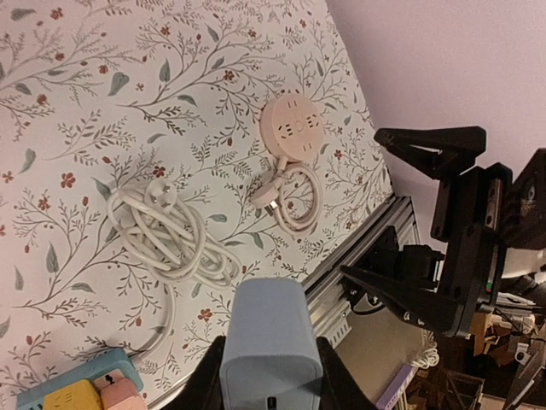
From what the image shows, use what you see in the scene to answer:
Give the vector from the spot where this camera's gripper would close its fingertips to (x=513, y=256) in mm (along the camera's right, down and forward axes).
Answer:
(164, -15, 55)

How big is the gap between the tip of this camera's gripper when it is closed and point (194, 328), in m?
0.281

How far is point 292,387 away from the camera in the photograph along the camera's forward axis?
70 mm

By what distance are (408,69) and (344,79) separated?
0.142m

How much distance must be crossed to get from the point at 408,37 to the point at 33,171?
2.097 ft

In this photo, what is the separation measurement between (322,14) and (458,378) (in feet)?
12.406

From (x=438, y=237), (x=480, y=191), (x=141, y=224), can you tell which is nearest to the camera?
(x=480, y=191)

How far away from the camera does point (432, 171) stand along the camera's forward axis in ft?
0.685

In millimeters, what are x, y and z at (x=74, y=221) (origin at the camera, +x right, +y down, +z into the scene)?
(-203, 22, 255)

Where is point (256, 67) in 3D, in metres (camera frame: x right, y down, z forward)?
(-0.021, -0.195, 0.396)

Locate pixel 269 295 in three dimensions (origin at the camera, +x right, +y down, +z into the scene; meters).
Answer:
(0.000, 0.032, 0.094)

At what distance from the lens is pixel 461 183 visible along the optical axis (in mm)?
193

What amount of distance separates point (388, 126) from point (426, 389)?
2.949 m

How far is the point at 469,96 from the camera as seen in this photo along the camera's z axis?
1.477ft

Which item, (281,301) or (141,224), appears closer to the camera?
(281,301)

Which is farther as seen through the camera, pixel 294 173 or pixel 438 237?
pixel 294 173

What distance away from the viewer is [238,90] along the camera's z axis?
0.378 m

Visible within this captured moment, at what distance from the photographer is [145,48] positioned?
0.298 meters

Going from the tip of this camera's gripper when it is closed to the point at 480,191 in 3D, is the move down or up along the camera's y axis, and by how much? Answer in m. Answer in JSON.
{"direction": "up", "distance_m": 0.059}

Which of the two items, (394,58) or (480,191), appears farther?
(394,58)

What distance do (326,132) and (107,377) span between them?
47.4cm

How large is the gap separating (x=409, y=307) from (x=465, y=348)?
4.335m

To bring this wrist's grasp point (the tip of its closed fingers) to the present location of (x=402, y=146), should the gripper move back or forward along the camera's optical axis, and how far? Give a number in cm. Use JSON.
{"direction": "forward", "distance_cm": 10.8}

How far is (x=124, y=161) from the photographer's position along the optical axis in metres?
0.290

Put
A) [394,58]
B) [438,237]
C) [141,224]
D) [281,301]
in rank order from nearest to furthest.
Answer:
[281,301] → [438,237] → [141,224] → [394,58]

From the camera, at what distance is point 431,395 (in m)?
2.260

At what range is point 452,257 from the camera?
0.568 ft
